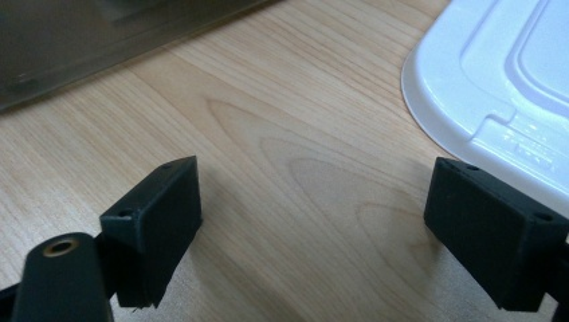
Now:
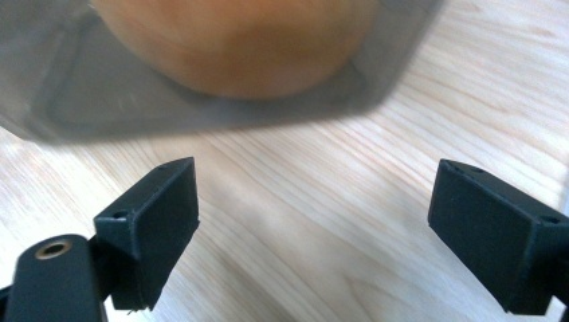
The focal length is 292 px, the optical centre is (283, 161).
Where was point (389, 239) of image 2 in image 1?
[252, 73]
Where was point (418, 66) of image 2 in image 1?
out of view
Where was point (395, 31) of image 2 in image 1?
out of view
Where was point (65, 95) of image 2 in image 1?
out of view
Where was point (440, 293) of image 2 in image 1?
[287, 107]
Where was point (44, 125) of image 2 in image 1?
out of view
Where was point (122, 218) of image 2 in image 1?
on the gripper
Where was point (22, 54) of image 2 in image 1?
out of view
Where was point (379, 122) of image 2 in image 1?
out of view
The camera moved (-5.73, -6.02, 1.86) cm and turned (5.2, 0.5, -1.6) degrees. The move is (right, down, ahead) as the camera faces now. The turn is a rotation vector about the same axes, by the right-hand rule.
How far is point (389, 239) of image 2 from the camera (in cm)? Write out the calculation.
Same point in image 1: (252, 73)
Lens distortion: small
Without the rotation = (252, 73) rotated by (-5.2, -0.5, 1.6) degrees = (252, 100)
Shift in y = 100 − 239 = -139 px
Pixels from centre = 100 − 161 = -61 px
Depth = (focal length × move down − pixels from centre × move ahead) ÷ shift = (292 × (-6.02) − (-61) × 1.86) ÷ (-139) = (-1757.84 − (-113.46)) ÷ (-139) = -1644.38 ÷ (-139) = 11.8 cm
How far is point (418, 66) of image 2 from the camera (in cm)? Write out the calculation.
Same point in image 1: out of view, so can't triangulate
Estimated depth ≈ 17.7 cm
